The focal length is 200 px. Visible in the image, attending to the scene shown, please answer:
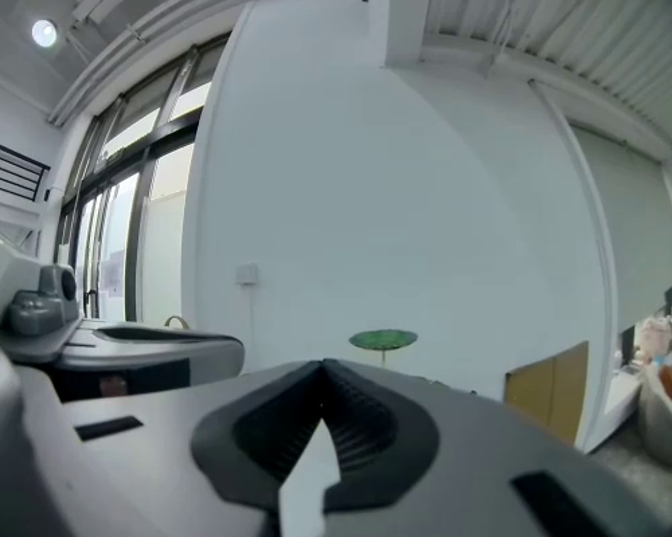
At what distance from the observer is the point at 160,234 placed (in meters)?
1.279

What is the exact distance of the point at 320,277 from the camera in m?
0.795

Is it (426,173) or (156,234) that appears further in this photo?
(156,234)

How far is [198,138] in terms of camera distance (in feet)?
2.985

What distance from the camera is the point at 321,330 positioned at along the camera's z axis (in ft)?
2.548

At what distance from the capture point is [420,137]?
2.679 feet

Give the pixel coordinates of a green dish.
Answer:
[383,343]

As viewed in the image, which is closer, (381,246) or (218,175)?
(381,246)

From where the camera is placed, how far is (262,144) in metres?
0.876

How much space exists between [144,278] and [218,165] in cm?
119.1

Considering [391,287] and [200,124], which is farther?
[200,124]

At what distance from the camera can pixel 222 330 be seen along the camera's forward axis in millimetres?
814

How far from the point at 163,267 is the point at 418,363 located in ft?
5.735

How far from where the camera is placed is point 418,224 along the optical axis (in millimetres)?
782

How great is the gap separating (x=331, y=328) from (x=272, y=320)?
245 millimetres

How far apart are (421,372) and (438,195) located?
2.389 feet

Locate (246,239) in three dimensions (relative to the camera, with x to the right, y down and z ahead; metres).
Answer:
(-0.394, -0.126, 0.838)

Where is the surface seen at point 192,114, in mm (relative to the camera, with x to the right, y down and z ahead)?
(-1239, -1340, 1252)
